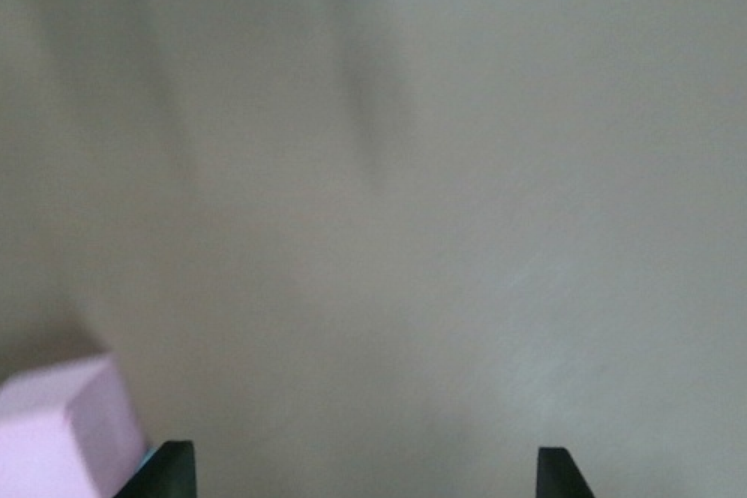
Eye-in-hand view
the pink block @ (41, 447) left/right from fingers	left by 16.6 cm
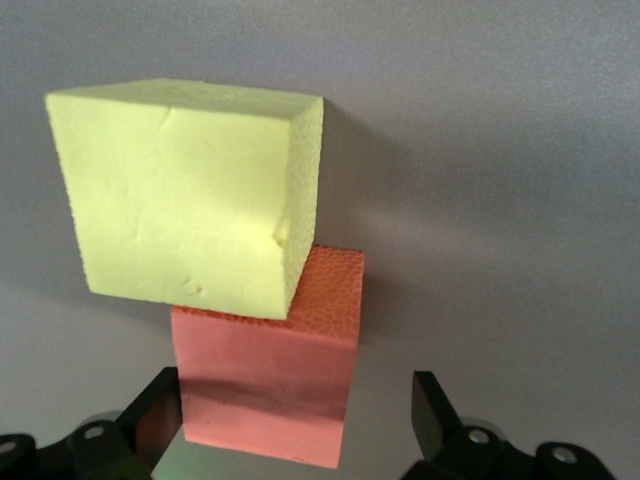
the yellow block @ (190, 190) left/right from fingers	left by 2.4 cm
